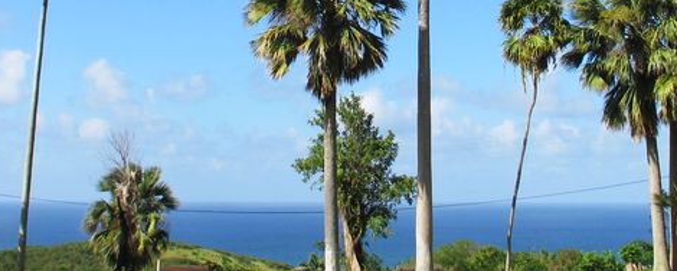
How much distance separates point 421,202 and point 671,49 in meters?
7.84

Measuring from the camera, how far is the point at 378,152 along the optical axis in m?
37.0

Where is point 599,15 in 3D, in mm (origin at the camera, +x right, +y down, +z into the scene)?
(7455, -3426, 24636)

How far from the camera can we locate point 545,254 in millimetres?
42934

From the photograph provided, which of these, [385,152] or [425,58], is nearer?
[425,58]

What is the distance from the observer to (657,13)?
78.8 ft

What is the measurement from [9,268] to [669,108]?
41036mm

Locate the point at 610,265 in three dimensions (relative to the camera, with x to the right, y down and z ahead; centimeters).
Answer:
(1130, 542, 3627)

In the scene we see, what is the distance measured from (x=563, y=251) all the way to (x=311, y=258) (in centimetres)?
1259

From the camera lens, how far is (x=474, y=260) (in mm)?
38883

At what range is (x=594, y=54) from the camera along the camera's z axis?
985 inches

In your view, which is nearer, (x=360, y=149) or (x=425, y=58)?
(x=425, y=58)

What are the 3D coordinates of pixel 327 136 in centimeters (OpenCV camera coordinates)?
(-27, 1, 2347)

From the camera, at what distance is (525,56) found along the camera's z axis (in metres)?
24.7

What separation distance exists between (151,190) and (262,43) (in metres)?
11.9

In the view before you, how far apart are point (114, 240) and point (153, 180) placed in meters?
2.55

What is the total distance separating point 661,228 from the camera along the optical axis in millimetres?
23974

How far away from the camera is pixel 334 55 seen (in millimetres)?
23094

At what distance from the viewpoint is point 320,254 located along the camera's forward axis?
43365 mm

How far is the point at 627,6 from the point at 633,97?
254 cm

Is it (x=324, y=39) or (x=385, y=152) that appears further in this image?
(x=385, y=152)
